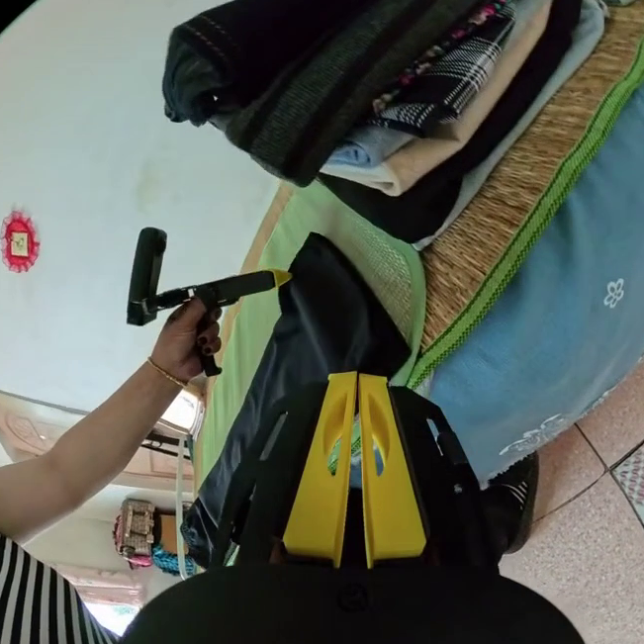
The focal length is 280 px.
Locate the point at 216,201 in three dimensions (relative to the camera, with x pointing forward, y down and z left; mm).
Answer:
(997, -469, 401)

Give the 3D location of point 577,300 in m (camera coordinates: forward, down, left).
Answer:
(0.130, -0.024, -0.158)

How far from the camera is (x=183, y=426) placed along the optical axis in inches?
57.02

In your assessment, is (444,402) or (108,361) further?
(108,361)

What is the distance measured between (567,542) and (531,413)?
505mm

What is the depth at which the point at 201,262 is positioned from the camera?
1.120 meters

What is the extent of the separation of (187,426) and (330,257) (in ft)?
4.995

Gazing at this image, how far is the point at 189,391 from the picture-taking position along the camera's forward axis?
133.7cm

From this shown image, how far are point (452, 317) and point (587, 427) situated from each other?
21.26 inches

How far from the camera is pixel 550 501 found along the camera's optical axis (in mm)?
374

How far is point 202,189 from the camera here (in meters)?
0.959

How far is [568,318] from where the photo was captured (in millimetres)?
135

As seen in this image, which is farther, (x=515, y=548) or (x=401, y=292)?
(x=515, y=548)

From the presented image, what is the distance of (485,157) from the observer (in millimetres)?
150

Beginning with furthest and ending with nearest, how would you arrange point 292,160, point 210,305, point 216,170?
point 216,170, point 210,305, point 292,160

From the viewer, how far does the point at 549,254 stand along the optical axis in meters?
0.126

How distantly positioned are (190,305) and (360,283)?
195 millimetres

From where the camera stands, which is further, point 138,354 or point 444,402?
point 138,354

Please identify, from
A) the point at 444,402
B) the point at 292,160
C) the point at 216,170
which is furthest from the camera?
the point at 216,170

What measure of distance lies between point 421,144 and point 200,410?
1.508 meters

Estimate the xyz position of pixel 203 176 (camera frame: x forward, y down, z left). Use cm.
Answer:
(93.1, -54.8, 43.6)

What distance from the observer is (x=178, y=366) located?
0.317 metres

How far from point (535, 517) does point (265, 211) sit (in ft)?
4.204
